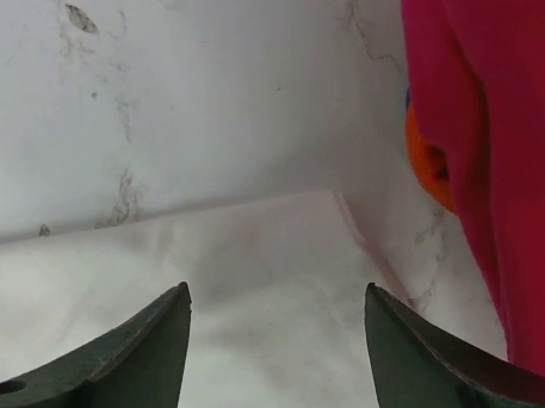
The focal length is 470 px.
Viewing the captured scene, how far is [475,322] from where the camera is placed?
157 millimetres

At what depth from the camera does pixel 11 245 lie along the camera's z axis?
19.1 cm

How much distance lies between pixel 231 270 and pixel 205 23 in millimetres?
85

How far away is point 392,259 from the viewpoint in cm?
15.8

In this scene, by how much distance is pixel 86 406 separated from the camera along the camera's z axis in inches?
2.77

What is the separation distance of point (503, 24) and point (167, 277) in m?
0.141

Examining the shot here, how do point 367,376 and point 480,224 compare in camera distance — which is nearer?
point 480,224

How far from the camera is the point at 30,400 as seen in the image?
0.063m

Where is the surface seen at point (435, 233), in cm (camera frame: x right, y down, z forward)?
(5.4, 1.0, 15.4)

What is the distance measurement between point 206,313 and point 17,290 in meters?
0.084

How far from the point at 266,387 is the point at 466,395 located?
0.408 ft

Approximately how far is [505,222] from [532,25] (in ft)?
0.136

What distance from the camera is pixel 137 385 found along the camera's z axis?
0.307ft

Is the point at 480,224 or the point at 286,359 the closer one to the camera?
the point at 480,224

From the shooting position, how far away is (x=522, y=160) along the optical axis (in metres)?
0.091

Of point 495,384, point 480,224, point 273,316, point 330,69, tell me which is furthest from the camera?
point 273,316

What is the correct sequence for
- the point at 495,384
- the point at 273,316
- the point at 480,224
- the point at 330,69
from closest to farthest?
the point at 495,384 < the point at 480,224 < the point at 330,69 < the point at 273,316

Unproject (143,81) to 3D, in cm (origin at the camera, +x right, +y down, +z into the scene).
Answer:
(-4.4, -4.2, 16.4)

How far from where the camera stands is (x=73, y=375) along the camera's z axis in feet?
0.263

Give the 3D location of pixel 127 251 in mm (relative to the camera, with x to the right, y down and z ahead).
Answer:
(-56, 18, 180)

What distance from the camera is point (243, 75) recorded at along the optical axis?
0.156m

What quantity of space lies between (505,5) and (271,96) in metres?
0.089
